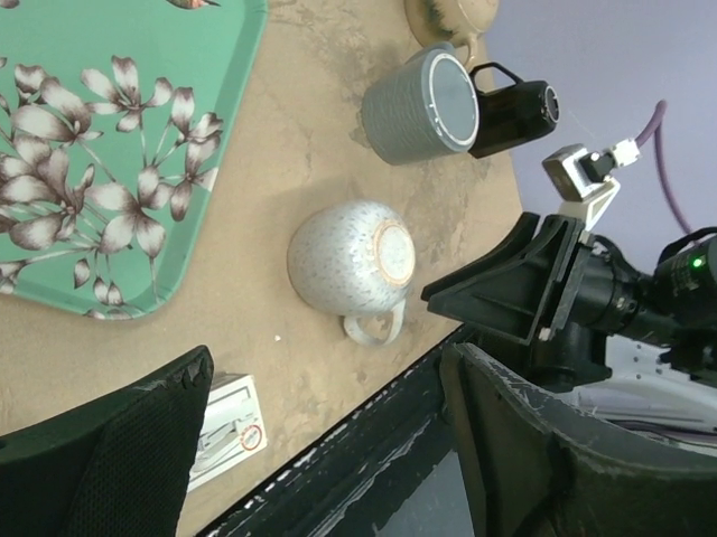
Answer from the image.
Measuring distance in pixels from the image's bottom edge, which of the grey ribbed cup or the white mug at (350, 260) is farther? Answer in JSON.
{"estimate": "the grey ribbed cup"}
If the robot collected items in top-down order as shown in the photo, which of the white mug or the grey ribbed cup would be collected earlier? Answer in JSON.
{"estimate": "the grey ribbed cup"}
